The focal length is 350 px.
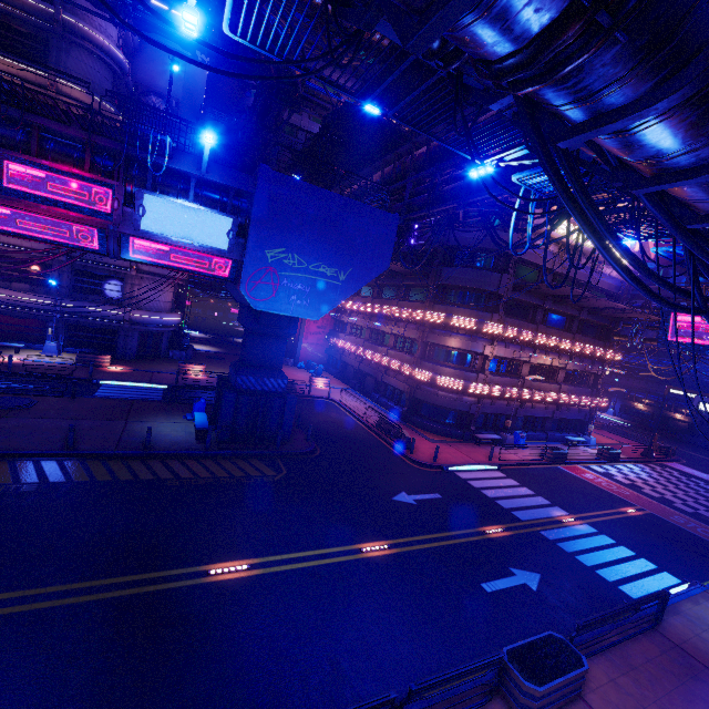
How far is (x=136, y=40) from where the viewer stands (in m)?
35.7

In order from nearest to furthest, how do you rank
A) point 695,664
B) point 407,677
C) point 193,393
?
point 407,677 → point 695,664 → point 193,393

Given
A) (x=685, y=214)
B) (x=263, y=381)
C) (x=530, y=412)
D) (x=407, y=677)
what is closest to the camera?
(x=685, y=214)

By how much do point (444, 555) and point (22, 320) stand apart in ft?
118

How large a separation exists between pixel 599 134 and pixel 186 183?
609 inches

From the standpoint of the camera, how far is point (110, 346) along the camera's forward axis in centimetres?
3203

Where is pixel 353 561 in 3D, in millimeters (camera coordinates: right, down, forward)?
(-19, 7039, 12078)

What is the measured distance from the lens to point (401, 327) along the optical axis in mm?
32750

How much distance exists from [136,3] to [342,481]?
31.1 meters

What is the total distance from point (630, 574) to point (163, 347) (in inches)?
1518

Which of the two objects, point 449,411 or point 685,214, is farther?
point 449,411

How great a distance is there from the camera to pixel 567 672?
8328 mm

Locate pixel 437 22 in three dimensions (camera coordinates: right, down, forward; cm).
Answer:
(60, -242, 259)

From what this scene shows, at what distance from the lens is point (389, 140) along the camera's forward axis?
2194 cm

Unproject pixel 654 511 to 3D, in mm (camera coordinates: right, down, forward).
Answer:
(18372, 9611, 21734)

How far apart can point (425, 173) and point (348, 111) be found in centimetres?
572

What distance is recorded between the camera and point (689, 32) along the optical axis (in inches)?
108

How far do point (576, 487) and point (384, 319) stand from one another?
20942mm

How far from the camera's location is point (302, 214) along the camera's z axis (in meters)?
16.4

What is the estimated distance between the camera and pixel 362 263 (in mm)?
18125

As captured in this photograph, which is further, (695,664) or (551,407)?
(551,407)

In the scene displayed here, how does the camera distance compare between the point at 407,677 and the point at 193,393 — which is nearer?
the point at 407,677

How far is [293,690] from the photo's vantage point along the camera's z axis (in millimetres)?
7668
